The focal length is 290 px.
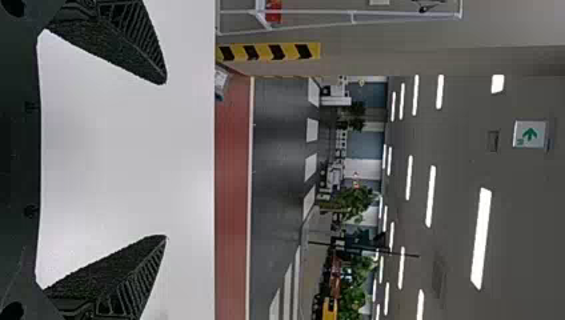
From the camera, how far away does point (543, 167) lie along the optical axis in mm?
2526

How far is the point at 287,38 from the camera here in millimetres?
1963

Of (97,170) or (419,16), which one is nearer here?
(97,170)

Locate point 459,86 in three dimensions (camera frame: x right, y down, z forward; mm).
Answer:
(2914, -1202, 4728)

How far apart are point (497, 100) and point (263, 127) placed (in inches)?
111.15

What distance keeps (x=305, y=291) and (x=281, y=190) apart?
152.38 inches

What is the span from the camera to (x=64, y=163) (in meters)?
0.26

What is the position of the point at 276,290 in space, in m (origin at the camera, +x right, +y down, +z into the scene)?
(-0.099, 2.126, 4.660)

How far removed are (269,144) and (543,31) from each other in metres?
2.87

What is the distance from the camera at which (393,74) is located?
2.46 meters

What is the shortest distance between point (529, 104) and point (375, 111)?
796.1 cm

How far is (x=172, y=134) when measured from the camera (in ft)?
1.33

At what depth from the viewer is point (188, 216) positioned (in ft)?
1.51

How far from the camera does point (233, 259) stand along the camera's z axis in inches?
116.34

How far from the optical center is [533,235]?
2590 millimetres

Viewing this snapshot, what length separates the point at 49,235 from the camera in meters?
0.25

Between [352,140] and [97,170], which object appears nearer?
[97,170]

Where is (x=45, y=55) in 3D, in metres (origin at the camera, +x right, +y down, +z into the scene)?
(-0.196, -0.086, 0.237)

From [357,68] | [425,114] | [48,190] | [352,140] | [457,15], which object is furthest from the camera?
[352,140]

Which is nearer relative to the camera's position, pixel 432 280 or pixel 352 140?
pixel 432 280

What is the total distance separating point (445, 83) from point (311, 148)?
10.873 ft

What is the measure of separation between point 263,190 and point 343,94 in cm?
608.3

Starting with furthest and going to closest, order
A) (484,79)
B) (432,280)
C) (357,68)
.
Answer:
(432,280), (484,79), (357,68)
